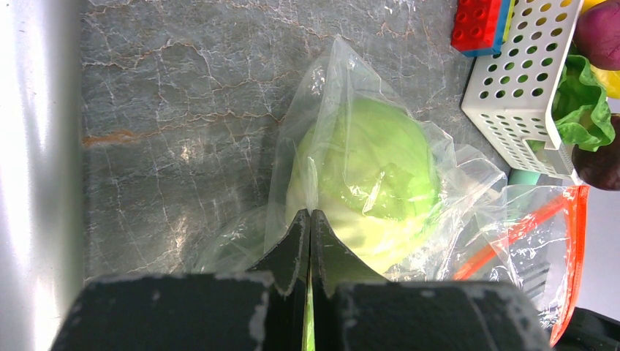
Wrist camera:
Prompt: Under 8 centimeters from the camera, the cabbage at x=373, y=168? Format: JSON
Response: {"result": false}

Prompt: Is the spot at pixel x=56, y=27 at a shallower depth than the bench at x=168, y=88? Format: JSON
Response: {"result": true}

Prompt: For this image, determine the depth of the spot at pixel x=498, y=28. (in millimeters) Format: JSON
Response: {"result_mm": 295}

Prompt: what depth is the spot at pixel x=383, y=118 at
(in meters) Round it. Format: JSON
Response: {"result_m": 0.17}

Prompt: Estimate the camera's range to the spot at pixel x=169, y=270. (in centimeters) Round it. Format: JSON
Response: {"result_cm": 17}

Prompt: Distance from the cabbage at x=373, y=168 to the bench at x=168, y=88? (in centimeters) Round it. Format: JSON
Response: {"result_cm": 11}

